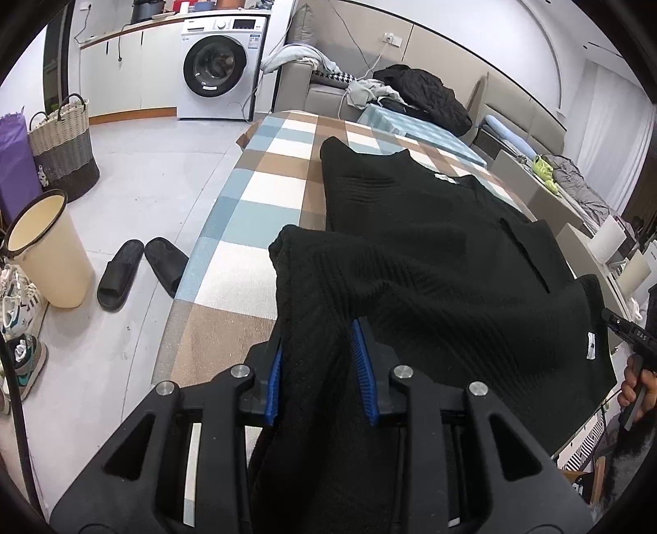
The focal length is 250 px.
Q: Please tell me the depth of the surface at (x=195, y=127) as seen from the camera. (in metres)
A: 1.795
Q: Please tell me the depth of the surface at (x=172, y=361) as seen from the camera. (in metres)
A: 0.153
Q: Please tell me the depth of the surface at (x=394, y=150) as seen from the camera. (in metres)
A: 0.554
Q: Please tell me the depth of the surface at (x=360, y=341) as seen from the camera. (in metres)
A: 0.098
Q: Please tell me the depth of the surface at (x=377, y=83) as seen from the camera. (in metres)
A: 1.583
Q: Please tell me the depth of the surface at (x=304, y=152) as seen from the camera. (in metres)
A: 0.436
